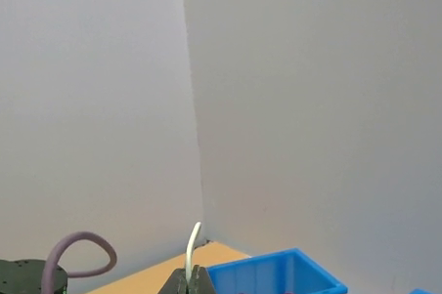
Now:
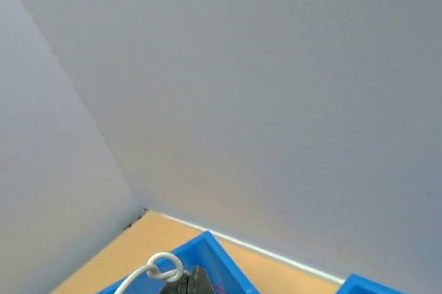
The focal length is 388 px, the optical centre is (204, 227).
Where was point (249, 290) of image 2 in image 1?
[338, 284]
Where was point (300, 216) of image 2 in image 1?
[367, 256]
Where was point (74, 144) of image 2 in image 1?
[180, 169]
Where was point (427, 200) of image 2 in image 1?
out of view
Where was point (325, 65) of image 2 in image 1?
[429, 148]
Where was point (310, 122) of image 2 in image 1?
[404, 184]
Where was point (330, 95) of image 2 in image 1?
[426, 167]
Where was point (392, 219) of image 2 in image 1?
out of view
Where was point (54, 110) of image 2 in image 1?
[177, 139]
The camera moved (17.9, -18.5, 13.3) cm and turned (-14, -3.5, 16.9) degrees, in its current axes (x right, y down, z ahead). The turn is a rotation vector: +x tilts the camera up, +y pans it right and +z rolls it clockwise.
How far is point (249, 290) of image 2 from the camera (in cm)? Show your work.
Match in image 1: (338, 284)
Lens distortion: small
Without the rotation = (338, 284) rotated by (14, 3.5, -16.9) degrees = (363, 144)
Parallax in y = 144 - 290 = -146 px
Pixels from centre = 144 - 227 = -83 px
Depth = (focal length * move down - pixels from centre * move ahead) / parallax = (388 * (-18.5) - (-83) * 13.3) / (-146) = (-7178 - (-1103.9)) / (-146) = -6074.1 / (-146) = 41.6 cm
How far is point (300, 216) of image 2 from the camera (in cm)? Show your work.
Match in image 1: (367, 256)
Lens distortion: small
Without the rotation = (367, 256) rotated by (14, 3.5, -16.9) degrees = (387, 106)
Parallax in y = 106 - 216 = -110 px
Pixels from centre = 106 - 227 = -121 px
Depth = (focal length * move down - pixels from centre * move ahead) / parallax = (388 * (-18.5) - (-121) * 13.3) / (-110) = (-7178 - (-1609.3)) / (-110) = -5568.7 / (-110) = 50.6 cm
